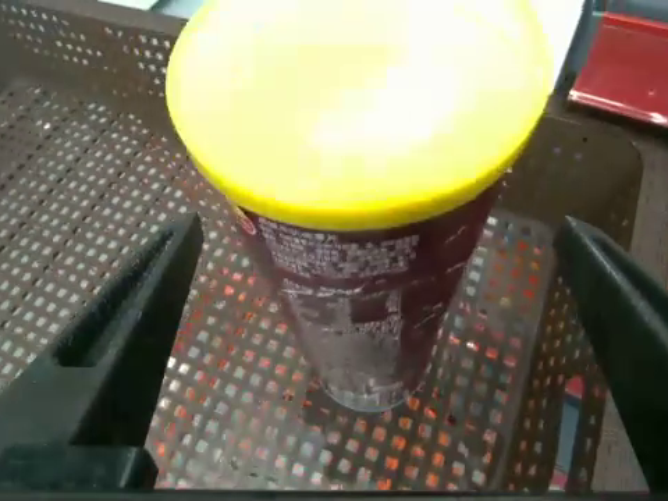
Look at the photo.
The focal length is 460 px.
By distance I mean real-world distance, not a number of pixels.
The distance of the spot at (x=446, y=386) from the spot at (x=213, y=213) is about 0.198 meters.
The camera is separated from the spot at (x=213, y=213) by 0.332 meters.
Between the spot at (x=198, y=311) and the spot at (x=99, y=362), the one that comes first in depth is the spot at (x=99, y=362).
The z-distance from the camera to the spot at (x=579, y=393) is 0.202 meters.
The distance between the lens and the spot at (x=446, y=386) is 0.272 meters.
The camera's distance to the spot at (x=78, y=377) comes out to 0.075 meters.
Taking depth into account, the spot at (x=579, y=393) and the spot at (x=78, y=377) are 0.203 meters apart.
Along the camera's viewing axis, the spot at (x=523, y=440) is 0.240 meters out.
